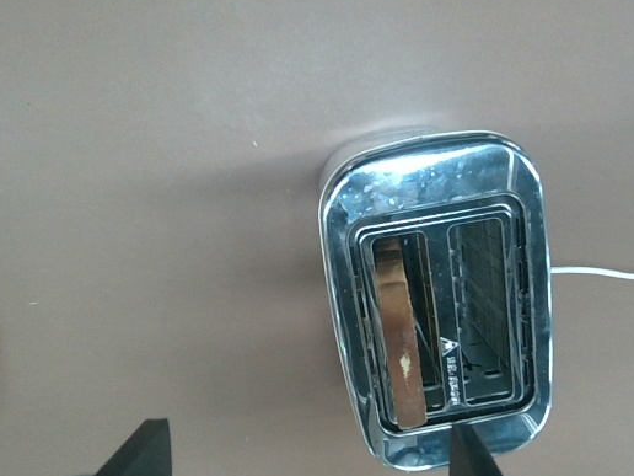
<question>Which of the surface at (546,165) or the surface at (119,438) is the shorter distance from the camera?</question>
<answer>The surface at (546,165)</answer>
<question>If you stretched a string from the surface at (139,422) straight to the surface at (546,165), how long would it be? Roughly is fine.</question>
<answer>Approx. 53 cm</answer>
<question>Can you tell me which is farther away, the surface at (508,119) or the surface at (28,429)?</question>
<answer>The surface at (28,429)</answer>
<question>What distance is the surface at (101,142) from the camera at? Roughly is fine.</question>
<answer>Approx. 48 cm</answer>
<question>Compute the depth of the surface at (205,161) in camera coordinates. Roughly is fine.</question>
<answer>Approx. 49 cm</answer>
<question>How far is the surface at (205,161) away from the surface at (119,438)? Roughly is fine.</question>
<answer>Approx. 34 cm</answer>
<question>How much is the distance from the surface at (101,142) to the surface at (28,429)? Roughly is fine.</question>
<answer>Approx. 35 cm</answer>
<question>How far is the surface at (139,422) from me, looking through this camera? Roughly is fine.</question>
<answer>Approx. 55 cm</answer>
